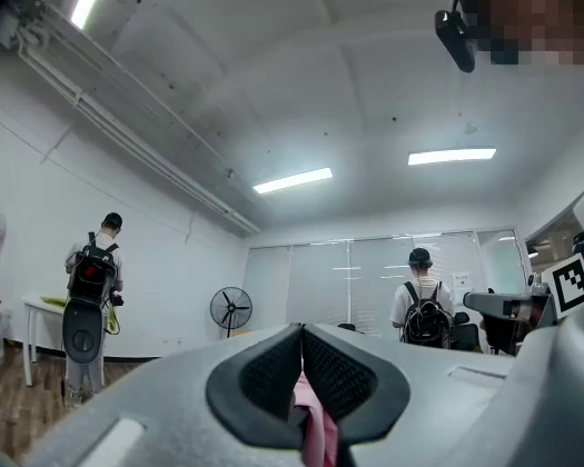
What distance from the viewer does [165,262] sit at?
7.808 feet

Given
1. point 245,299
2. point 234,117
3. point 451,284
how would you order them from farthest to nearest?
point 245,299
point 234,117
point 451,284

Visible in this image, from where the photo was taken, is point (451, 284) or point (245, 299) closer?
point (451, 284)

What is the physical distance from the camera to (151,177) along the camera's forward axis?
2.292 m

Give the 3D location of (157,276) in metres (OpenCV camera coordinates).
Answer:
(-2.141, 0.649, 2.222)

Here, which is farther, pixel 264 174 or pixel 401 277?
pixel 264 174

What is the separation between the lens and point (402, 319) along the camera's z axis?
1.055m

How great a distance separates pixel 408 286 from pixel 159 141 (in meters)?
3.885

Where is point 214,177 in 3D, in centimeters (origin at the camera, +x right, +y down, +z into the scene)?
(-161.6, -117.7, 326.6)

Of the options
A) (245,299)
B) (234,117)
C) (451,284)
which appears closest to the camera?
(451,284)

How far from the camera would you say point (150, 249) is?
219.5 centimetres

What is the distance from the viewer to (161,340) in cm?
203.0

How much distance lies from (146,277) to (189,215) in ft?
4.424

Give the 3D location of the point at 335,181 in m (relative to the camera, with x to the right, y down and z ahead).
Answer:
(0.922, -1.121, 3.466)

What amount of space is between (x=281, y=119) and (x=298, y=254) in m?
2.421

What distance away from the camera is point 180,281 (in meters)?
2.567

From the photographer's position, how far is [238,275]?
3627 millimetres

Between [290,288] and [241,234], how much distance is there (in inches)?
74.26

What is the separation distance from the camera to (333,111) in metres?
2.221

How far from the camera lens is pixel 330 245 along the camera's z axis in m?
3.068

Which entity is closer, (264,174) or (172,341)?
(172,341)

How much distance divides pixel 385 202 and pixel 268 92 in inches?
108.43

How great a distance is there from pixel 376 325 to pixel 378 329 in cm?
7.7
